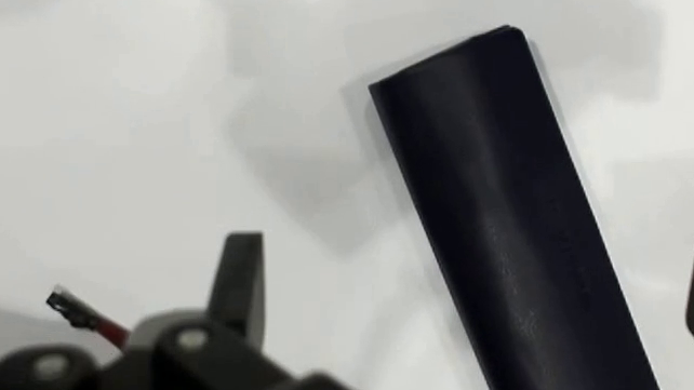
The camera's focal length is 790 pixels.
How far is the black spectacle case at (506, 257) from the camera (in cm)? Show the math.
Real size ≈ 5.8 cm
Opposite edges: (445, 281), (595, 224)
Size in pixels = √((595 - 445)² + (281 - 224)²) = 160 px
Distance = focal length × real size / size in pixels = 790 × 5.8 / 160 = 28.6 cm
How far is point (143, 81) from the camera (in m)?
0.332
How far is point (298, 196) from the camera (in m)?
0.329
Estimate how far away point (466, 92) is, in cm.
27.5
